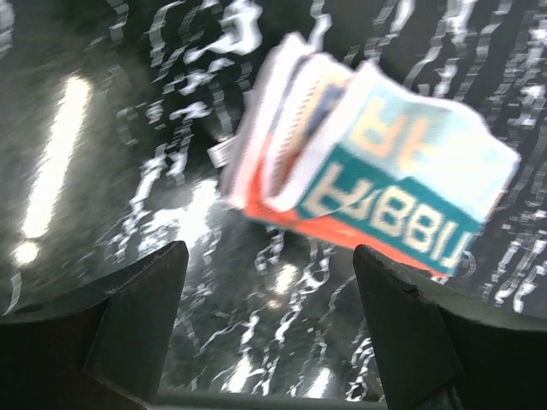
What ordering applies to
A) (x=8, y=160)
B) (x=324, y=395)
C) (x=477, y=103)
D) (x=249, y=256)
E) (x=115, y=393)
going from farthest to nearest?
(x=324, y=395), (x=477, y=103), (x=249, y=256), (x=8, y=160), (x=115, y=393)

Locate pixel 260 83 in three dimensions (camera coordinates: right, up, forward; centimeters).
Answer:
(-1.0, 8.8, 23.5)

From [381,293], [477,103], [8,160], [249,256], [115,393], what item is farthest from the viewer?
[477,103]

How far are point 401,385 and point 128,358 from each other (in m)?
0.08

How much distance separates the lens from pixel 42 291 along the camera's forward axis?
0.751 ft

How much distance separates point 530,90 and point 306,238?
27.2cm

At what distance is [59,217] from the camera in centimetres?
21.8

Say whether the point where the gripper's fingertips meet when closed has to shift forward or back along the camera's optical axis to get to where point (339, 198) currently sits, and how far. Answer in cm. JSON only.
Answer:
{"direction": "forward", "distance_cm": 9.4}

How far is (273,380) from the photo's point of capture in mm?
334

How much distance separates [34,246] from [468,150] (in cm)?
34.2

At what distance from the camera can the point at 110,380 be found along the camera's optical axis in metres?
0.08

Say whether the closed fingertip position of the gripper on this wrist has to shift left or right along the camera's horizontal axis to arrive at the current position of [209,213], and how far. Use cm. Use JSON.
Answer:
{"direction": "left", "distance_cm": 4.7}

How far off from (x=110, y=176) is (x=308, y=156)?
13.5cm

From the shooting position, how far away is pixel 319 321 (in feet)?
1.08

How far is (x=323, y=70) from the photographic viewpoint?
23.2 centimetres

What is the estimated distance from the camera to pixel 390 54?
26.3cm

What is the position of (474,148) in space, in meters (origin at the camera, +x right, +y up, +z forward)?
(0.172, 0.052, 0.284)

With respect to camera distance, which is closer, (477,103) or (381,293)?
(381,293)

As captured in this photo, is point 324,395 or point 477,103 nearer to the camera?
point 477,103

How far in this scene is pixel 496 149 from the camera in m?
0.29

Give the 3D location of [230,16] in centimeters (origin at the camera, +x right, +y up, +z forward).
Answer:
(-2.9, 12.5, 21.5)

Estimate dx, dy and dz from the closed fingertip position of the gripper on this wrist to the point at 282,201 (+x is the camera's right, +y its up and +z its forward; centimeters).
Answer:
(0.7, 2.4, 8.5)

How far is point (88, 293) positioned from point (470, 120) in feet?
0.89

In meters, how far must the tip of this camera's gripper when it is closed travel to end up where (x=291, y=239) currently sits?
0.14

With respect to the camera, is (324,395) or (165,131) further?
(324,395)

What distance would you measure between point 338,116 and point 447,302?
0.607ft

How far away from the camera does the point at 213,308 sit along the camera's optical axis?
0.924 ft
